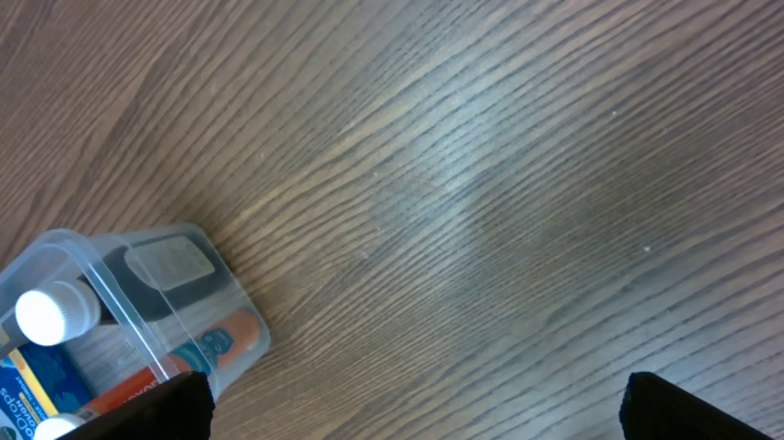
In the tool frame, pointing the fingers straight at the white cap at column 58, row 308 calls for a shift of 17.1 centimetres left and 4.6 centimetres down.
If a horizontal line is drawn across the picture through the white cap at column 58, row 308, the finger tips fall below it.
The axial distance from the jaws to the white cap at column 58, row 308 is 10.1 centimetres.
